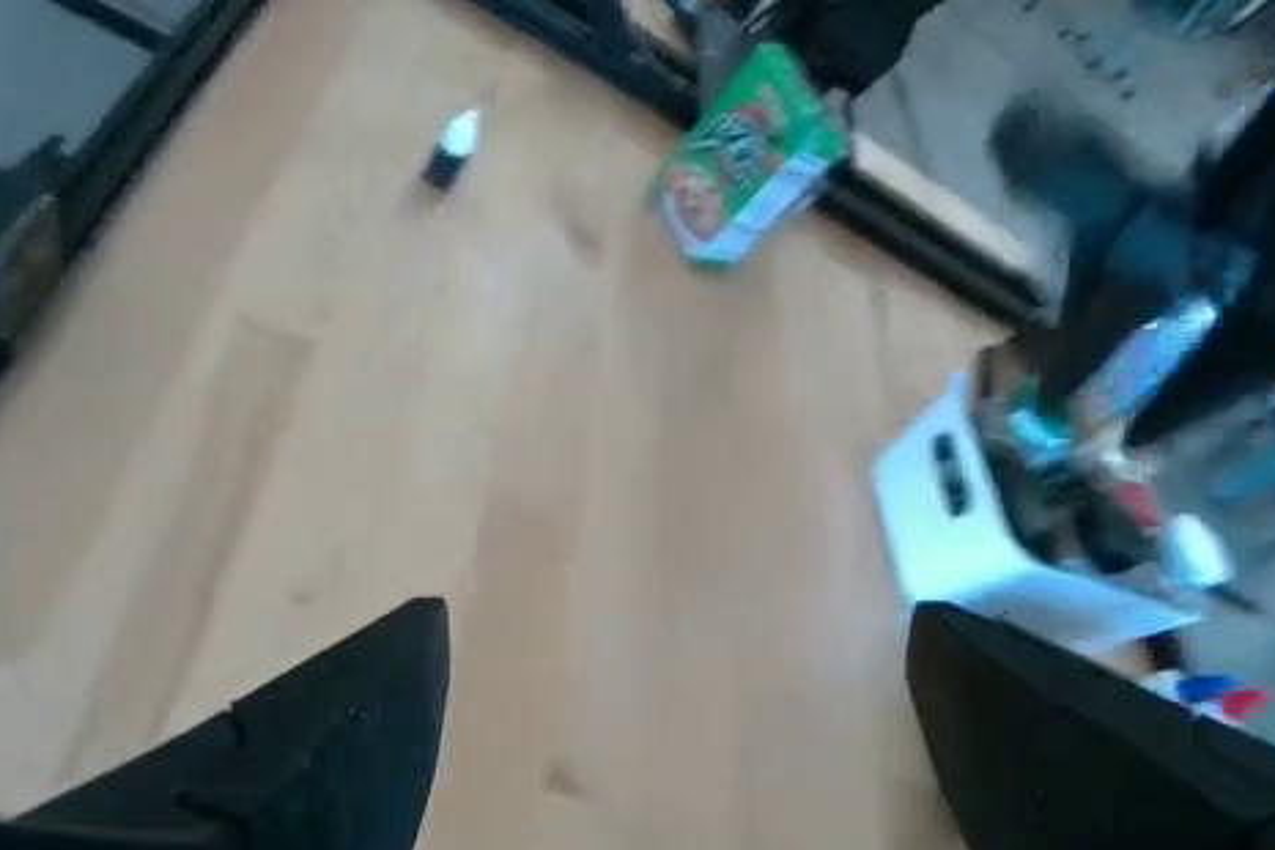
width across the green cereal box at pixel (x=763, y=146) (m): 0.086
true length of the green cereal box at pixel (x=763, y=146) (m): 0.126
distance from camera to the green cereal box at pixel (x=763, y=146) (m): 0.557
